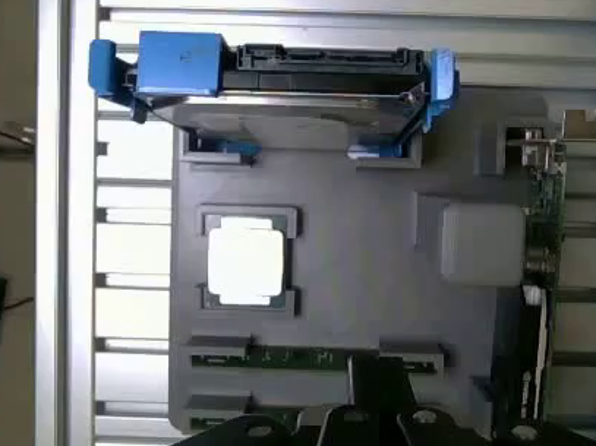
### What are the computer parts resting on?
They are resting in a grey fixture tray that sits on a slatted metal surface.

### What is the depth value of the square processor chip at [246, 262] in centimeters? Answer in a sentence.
The square processor chip at [246, 262] lies at roughly 32.6 centimetres from the camera.

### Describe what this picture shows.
A robot's wrist or gripper camera looks down at a grey tray holding computer parts, including a silver processor, green memory sticks and a drive in a caddy with blue parts, over slatted metal.

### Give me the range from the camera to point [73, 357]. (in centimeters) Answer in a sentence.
The camera is separated from point [73, 357] by 36.1 centimetres.

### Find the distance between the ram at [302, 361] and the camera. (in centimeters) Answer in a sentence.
The photo places the ram at [302, 361] at a depth of 33.9 centimetres.

